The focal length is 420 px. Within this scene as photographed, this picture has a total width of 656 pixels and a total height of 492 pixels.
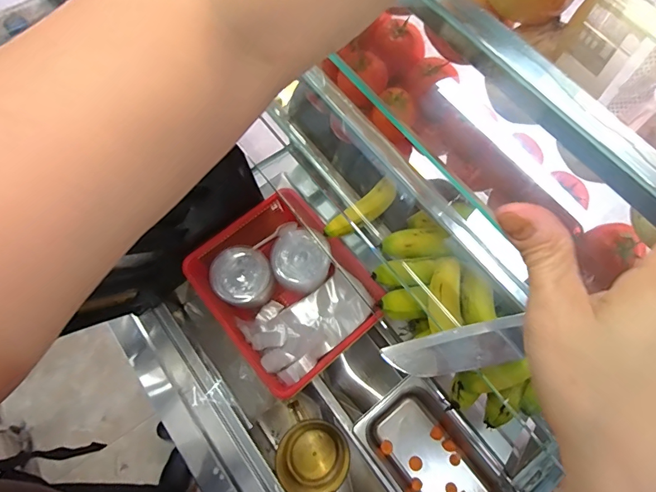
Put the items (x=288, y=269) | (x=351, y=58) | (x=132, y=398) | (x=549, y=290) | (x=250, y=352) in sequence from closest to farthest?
(x=549, y=290), (x=351, y=58), (x=250, y=352), (x=288, y=269), (x=132, y=398)

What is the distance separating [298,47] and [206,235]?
0.70 metres

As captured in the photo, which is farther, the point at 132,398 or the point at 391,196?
the point at 132,398

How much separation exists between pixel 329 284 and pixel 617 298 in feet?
2.54

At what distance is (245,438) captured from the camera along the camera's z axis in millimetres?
837

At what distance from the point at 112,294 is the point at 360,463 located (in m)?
0.66

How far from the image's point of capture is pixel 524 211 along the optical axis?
6.15 inches

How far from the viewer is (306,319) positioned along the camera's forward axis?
0.89 metres

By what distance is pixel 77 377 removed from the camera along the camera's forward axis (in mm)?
1743

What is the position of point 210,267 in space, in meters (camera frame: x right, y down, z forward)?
(-0.240, 0.044, 0.885)

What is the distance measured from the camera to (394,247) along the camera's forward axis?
54.4cm

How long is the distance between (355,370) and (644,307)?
3.232 ft

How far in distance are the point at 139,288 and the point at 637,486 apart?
84.8 cm

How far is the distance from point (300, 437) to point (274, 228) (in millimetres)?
486

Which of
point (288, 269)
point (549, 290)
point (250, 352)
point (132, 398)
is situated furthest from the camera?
point (132, 398)

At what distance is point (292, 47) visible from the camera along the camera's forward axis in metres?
0.19

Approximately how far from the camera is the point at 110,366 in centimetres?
177.2

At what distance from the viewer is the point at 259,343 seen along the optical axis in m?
0.81

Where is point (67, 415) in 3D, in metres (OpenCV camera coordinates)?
(-1.000, 0.655, 1.710)

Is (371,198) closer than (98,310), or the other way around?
(371,198)

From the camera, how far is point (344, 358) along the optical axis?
3.501 ft

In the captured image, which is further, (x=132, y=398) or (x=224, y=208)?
(x=132, y=398)

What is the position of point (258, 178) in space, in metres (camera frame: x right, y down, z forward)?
(-0.167, -0.164, 1.035)
